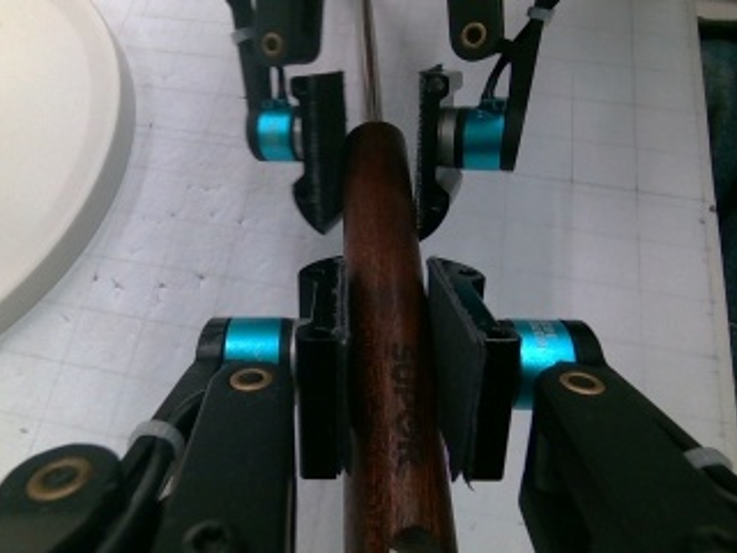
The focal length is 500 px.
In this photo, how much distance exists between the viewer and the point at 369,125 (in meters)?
0.13

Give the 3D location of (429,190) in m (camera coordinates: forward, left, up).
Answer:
(0.121, -0.014, 0.021)

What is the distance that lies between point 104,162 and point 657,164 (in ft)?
0.68

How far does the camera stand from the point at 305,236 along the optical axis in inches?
7.14

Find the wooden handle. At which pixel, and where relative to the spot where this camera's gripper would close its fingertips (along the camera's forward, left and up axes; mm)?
[381,263], offset (-16, 0, 10)

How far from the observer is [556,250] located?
18.1cm

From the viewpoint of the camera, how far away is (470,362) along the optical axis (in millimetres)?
75

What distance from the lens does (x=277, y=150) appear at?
0.437 feet

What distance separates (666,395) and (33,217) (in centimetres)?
22.2

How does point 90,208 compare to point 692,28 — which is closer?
point 90,208

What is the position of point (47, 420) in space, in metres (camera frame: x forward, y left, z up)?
(0.157, 0.105, -0.047)

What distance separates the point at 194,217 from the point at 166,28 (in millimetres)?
98

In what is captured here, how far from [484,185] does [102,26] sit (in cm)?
17.2

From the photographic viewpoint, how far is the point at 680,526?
0.05m

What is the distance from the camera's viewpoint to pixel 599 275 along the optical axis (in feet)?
0.58

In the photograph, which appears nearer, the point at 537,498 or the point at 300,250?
the point at 537,498

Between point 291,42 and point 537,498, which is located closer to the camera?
point 537,498

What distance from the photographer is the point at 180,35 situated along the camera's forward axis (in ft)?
0.70
